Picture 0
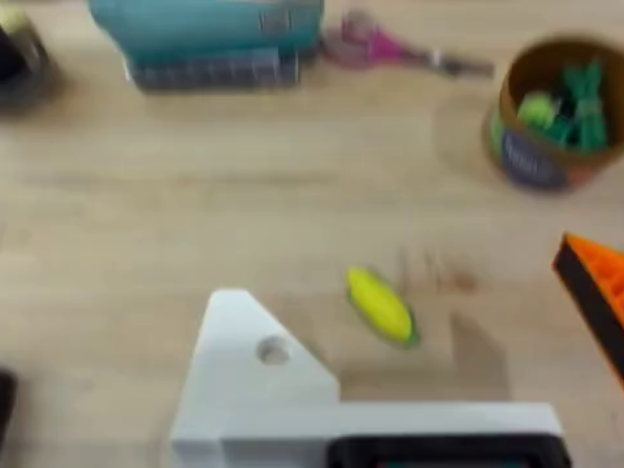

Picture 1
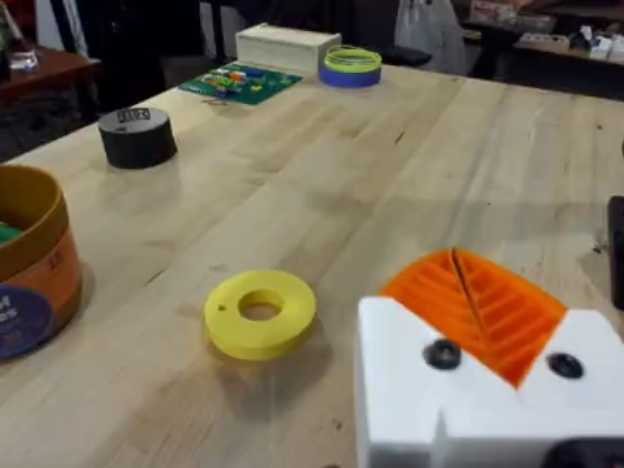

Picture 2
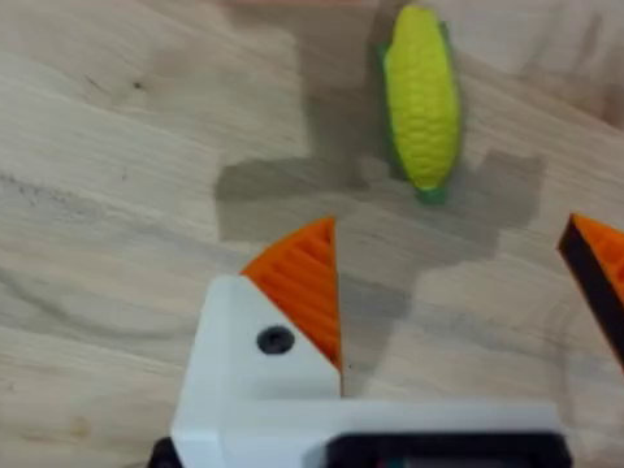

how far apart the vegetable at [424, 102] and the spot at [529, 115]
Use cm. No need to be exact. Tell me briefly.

The distance is about 8 centimeters.

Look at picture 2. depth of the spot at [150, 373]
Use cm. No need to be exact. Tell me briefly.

It's about 28 centimeters away.

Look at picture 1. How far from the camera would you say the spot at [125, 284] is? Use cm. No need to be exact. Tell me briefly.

Roughly 43 centimeters.

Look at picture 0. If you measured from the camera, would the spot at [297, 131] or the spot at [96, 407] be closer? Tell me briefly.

The spot at [96, 407] is nearer.

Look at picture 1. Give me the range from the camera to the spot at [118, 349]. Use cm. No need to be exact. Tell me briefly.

37 centimeters, roughly.

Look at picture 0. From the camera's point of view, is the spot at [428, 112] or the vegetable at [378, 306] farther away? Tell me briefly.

The spot at [428, 112] is further away.

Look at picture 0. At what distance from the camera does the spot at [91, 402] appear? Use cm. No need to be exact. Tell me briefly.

44 centimeters, roughly.

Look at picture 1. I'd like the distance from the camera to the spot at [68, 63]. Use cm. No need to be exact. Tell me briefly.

The spot at [68, 63] sits about 132 centimeters away.

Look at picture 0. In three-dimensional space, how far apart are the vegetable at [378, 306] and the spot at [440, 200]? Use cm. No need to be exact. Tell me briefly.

Roughly 14 centimeters in a straight line.

